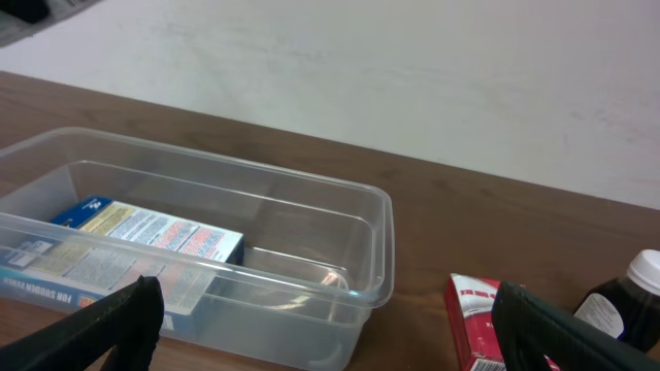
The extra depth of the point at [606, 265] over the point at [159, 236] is 0.114m.
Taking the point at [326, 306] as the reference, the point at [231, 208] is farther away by 0.127m.
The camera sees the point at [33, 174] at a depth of 0.291m.
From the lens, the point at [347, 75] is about 0.556m away.
